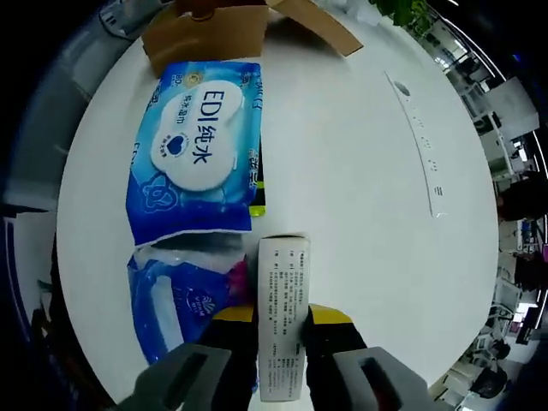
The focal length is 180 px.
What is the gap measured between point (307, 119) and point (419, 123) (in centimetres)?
23.4

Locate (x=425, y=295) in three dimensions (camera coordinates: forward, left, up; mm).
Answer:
(185, -208, -111)

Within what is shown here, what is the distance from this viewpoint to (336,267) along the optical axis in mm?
164

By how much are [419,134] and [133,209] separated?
386 millimetres

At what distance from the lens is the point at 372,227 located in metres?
0.176

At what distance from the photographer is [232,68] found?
128mm

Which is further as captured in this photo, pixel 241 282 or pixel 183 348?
pixel 241 282

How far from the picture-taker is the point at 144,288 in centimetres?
8.0

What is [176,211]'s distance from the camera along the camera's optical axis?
11.2cm

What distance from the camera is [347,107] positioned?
0.189m

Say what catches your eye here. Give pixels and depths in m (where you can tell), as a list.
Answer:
- shoe box (214, 30)
- big wipes pack (199, 158): 0.118 m
- small white carton (283, 312): 0.087 m

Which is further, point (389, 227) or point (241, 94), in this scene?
point (389, 227)

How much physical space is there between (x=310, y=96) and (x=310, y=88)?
0.62 inches

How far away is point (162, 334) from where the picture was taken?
7.6 centimetres

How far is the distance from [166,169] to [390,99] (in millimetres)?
329

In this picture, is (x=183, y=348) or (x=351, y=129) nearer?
(x=183, y=348)

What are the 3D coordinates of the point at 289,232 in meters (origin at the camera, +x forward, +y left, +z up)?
(0.159, -0.007, -0.011)

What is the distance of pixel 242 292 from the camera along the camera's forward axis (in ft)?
0.347
